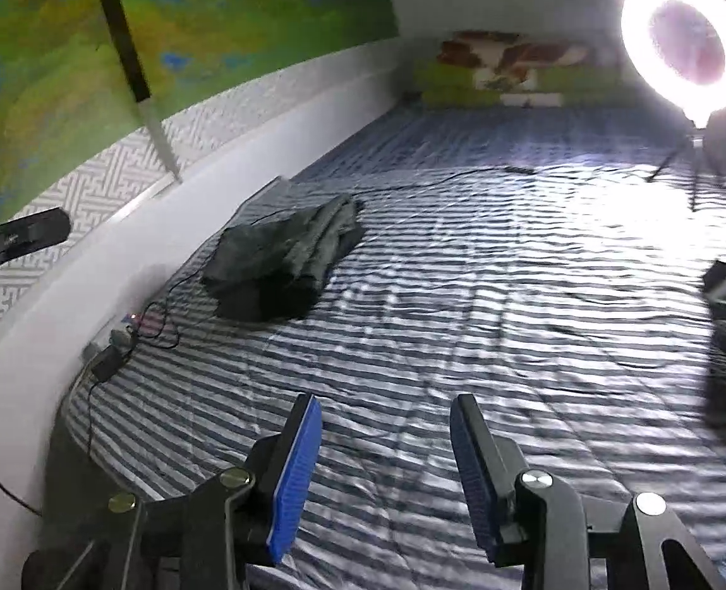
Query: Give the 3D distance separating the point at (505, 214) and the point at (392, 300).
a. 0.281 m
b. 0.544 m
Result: a.
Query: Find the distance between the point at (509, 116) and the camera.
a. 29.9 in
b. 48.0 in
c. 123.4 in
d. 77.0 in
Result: b.
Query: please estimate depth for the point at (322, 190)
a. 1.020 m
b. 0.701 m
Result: a.
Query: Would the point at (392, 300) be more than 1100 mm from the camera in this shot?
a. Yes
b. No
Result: b.
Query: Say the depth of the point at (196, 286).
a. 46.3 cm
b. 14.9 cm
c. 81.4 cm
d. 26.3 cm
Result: c.
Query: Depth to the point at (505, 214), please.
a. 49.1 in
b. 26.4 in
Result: b.
